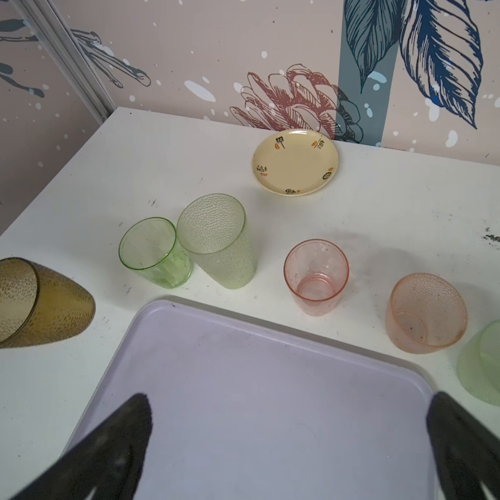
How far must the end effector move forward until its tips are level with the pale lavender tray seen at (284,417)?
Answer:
About 13.9 cm along the axis.
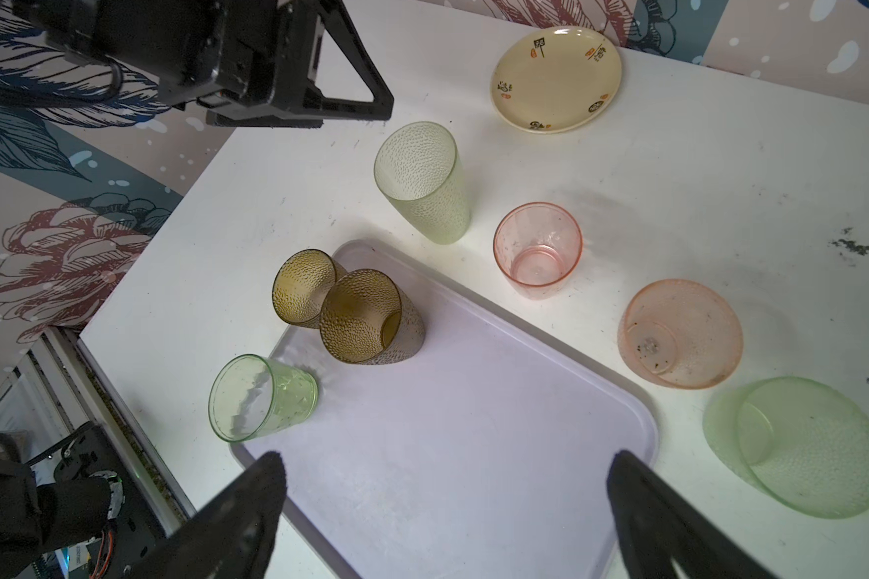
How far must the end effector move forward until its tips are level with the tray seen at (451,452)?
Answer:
About 15.7 cm along the axis.
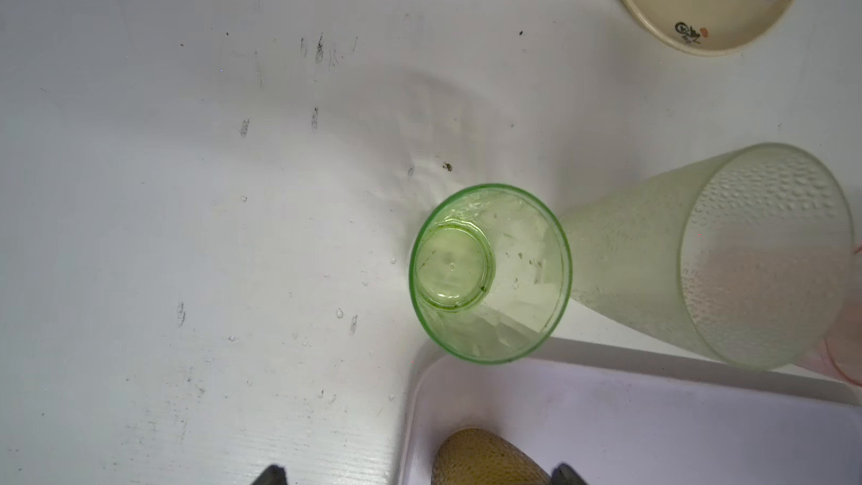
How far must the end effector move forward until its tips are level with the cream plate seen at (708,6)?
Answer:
About 23.2 cm along the axis.
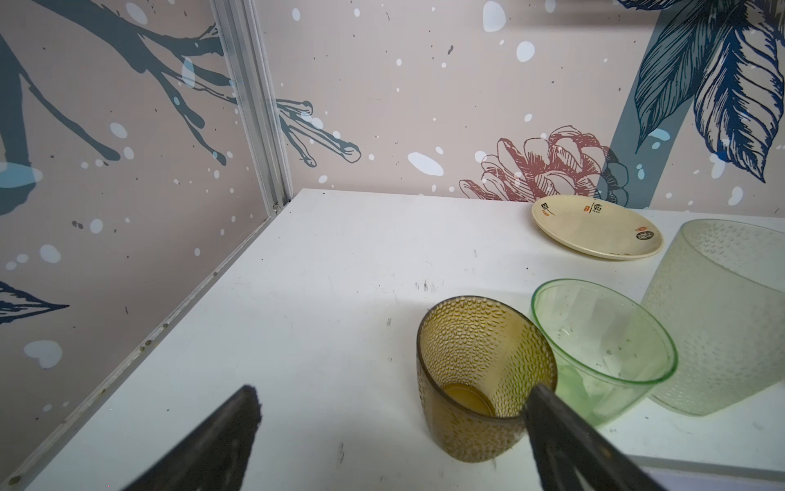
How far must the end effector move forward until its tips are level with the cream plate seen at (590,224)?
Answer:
About 30.1 cm along the axis.
